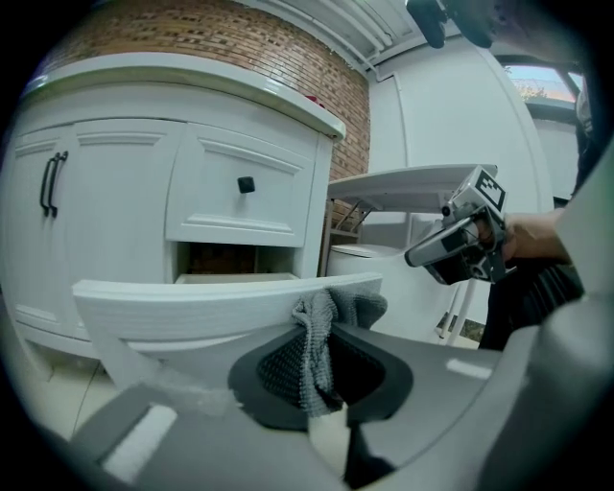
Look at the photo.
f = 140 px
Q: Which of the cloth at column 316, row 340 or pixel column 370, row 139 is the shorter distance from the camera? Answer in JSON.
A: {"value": "cloth at column 316, row 340"}
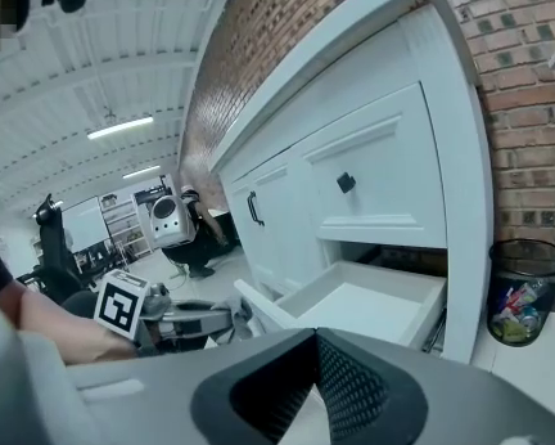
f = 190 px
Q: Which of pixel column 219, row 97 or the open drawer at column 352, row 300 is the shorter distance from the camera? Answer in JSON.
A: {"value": "open drawer at column 352, row 300"}
